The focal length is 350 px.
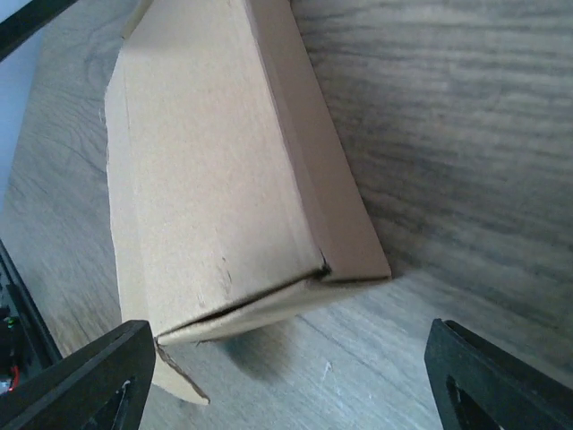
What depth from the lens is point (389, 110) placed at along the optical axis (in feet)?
0.489

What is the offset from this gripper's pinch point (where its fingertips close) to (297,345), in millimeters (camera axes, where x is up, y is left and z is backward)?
(-27, -5, -70)

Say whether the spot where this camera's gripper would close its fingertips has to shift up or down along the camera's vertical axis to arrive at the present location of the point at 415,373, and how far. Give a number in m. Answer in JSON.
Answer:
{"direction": "down", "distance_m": 0.025}

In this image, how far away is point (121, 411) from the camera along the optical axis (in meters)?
0.080

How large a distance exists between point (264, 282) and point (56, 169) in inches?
16.02

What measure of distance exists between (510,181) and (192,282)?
0.390ft

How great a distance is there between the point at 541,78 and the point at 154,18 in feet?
0.590

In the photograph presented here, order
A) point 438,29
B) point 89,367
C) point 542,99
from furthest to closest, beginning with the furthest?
point 438,29 > point 542,99 > point 89,367

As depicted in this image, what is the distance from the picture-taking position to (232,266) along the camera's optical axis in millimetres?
120

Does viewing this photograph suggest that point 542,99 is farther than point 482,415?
Yes

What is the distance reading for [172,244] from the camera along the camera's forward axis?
146 millimetres

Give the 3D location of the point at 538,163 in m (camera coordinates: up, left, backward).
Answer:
(0.017, -0.083, -0.113)

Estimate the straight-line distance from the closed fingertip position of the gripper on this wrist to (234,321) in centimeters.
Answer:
3.9

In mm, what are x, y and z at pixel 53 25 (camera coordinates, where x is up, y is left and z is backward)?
(271, 331, -494)

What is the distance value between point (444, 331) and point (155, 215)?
0.411 ft

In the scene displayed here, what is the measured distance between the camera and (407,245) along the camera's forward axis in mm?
137

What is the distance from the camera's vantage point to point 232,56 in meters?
0.136

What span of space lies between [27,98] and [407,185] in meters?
0.677

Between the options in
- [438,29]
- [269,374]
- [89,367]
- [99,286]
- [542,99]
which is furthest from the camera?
[99,286]

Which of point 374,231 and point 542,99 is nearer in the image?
point 542,99

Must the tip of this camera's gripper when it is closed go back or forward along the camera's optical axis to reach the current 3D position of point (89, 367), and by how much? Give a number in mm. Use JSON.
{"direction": "back", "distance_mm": 29}

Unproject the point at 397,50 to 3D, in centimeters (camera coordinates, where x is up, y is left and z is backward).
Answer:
(7.1, -4.9, -15.0)

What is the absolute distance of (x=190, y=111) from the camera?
150mm

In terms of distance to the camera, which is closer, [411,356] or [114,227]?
[411,356]

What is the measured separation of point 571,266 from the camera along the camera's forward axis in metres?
0.105

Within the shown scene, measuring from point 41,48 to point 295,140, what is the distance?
587mm

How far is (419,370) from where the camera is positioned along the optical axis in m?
0.129
